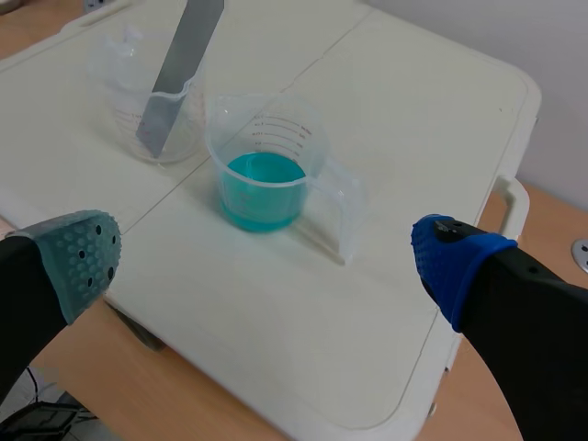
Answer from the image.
far object the point at (436, 240) vs the point at (319, 307): the point at (319, 307)
the point at (193, 16) depth: 0.297 m
the point at (280, 333) camera range: 0.281 m
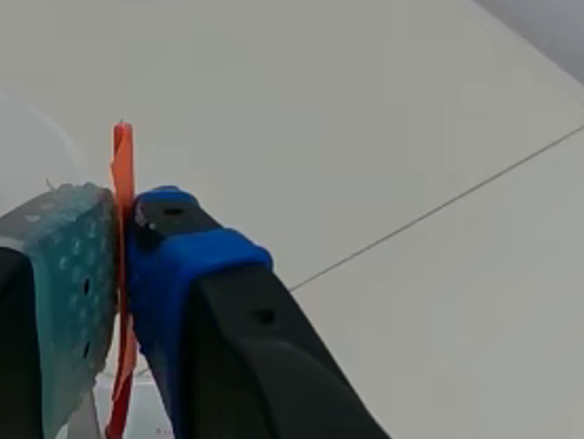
far object the point at (275, 153) vs the point at (270, 334): the point at (275, 153)
the point at (448, 159) depth: 0.445 m
the point at (517, 148) camera range: 0.467 m
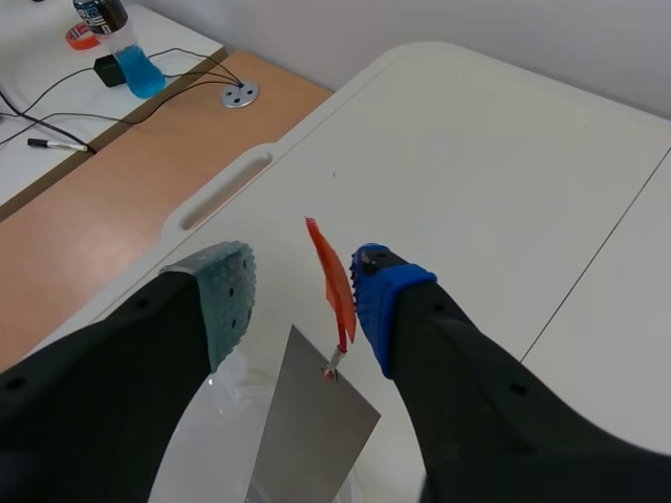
far object the point at (173, 82) vs the point at (390, 421): the point at (173, 82)
the point at (343, 239) depth: 0.326 m
the point at (440, 148) camera range: 0.360 m
